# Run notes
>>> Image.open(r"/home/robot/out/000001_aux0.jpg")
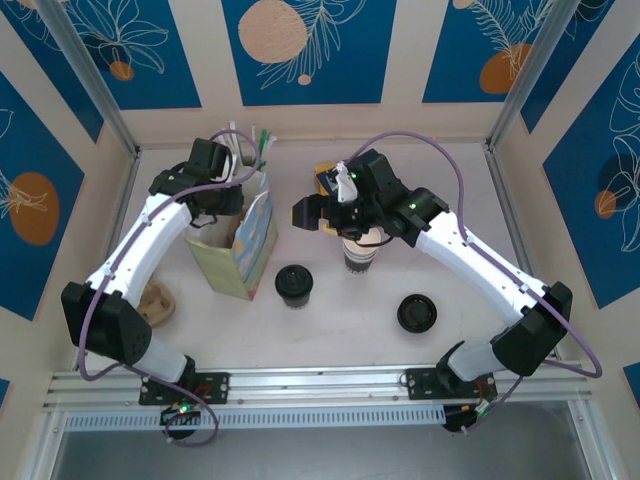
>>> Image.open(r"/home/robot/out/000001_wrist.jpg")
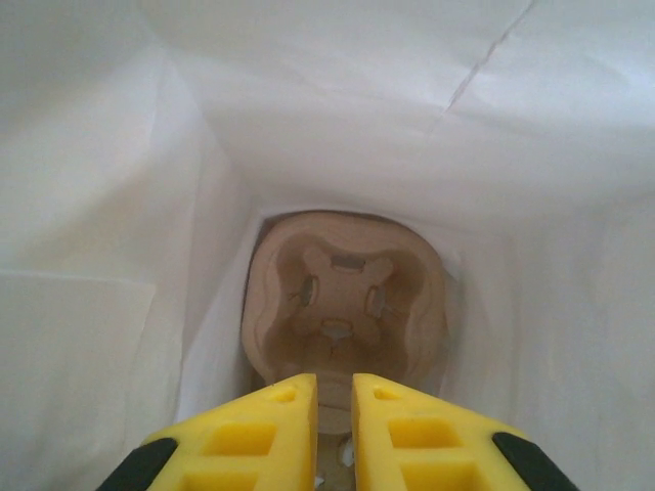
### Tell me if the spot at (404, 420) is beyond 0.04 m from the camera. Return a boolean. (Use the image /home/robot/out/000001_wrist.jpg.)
True

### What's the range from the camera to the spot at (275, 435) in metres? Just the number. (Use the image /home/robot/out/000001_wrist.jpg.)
0.067

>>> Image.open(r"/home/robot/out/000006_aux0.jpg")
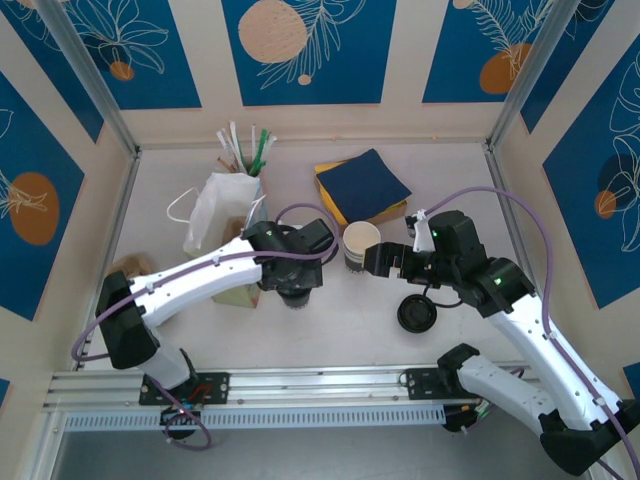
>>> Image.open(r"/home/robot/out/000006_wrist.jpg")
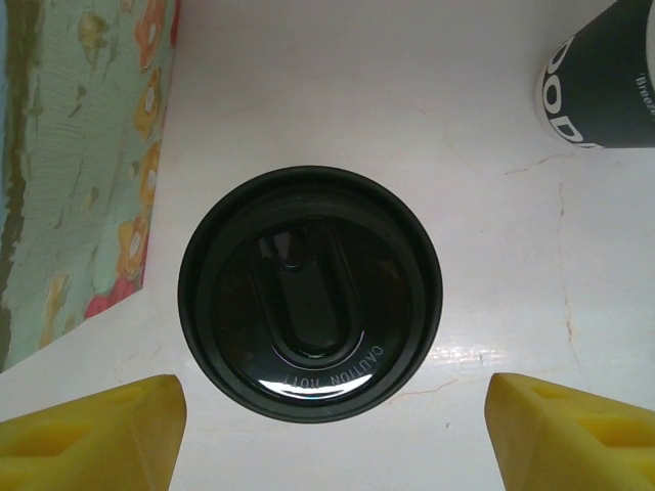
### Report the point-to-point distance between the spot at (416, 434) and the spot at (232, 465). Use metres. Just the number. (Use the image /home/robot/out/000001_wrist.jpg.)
0.033

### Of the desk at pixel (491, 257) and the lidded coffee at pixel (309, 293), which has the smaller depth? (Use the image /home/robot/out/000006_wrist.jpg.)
lidded coffee

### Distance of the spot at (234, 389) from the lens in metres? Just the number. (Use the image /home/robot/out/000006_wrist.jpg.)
0.129

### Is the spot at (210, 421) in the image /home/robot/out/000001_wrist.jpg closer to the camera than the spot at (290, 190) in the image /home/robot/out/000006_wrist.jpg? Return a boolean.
True

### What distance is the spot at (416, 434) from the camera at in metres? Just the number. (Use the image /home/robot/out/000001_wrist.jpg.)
0.072

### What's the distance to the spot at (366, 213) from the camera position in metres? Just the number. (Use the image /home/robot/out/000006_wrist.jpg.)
0.118

